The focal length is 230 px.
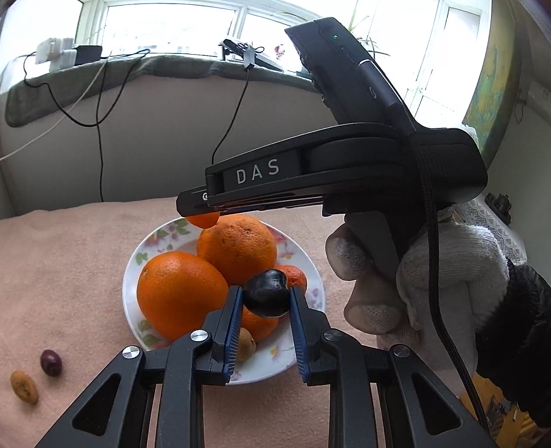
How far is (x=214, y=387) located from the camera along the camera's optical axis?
0.137 m

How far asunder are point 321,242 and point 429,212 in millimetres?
244

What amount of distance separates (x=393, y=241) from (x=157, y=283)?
0.137 metres

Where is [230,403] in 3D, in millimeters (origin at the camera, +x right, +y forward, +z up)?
(-33, 130, -135)

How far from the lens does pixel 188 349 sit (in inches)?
2.61

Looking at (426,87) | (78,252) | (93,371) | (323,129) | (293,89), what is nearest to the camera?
(323,129)

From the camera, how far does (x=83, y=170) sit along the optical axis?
0.997 feet

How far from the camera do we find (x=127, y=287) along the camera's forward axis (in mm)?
152

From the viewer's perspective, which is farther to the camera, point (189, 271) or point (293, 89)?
point (293, 89)

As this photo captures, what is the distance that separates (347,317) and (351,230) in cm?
4.8

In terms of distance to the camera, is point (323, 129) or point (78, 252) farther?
point (78, 252)

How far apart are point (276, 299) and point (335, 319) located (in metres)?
0.139

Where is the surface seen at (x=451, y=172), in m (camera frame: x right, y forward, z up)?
(0.065, 0.064, 0.020)

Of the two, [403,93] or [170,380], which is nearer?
[170,380]

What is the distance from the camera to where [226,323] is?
85 mm

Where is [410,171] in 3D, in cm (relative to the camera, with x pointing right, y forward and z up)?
(4.8, 7.0, 1.9)

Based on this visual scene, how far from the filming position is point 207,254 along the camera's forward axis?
0.180m

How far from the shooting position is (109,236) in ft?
0.707

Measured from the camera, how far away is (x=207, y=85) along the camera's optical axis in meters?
0.338

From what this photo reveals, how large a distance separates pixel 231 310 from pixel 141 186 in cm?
39.9

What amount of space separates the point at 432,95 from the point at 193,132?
2.164 m

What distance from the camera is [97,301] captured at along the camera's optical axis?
156mm

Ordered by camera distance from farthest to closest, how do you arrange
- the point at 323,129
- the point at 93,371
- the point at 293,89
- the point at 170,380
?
the point at 293,89, the point at 93,371, the point at 323,129, the point at 170,380
